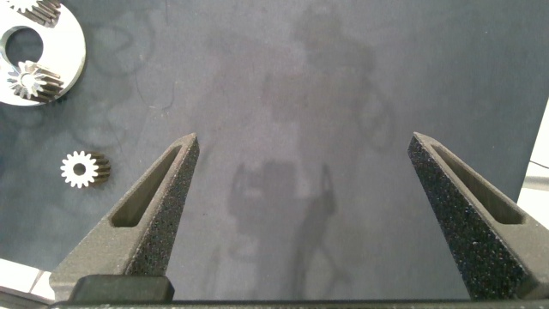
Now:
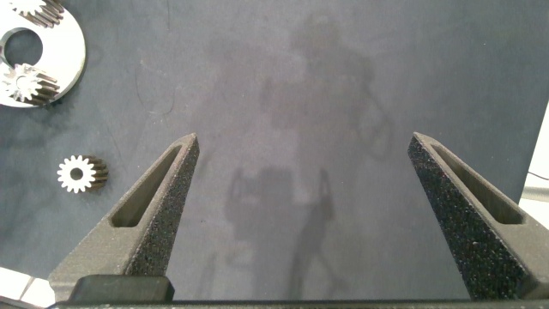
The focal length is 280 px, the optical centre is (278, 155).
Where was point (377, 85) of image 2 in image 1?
[377, 76]
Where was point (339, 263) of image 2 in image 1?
[340, 254]
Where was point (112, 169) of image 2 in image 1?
[115, 164]
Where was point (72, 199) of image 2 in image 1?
[76, 194]
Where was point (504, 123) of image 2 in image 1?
[506, 112]
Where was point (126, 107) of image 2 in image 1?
[127, 102]
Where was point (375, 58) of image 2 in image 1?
[375, 49]
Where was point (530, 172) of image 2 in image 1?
[532, 161]
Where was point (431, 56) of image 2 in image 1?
[431, 45]
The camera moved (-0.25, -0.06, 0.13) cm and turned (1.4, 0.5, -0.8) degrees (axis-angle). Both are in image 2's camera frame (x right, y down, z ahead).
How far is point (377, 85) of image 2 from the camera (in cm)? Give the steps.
Same point in image 1: (377, 76)
Lens distortion: small
Without the rotation = (377, 76) rotated by (-1.4, -0.5, 0.8) degrees = (375, 85)
Parallax in x = 375 − 377 = -2 px, too small to triangulate
Depth ≈ 34.8 cm
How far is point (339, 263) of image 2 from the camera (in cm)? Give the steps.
Same point in image 1: (340, 254)
Lens distortion: small
Without the rotation = (340, 254) rotated by (-1.4, -0.5, 0.8) degrees = (337, 262)
Parallax in x = 337 − 339 = -2 px, too small to triangulate
Depth ≈ 34.1 cm
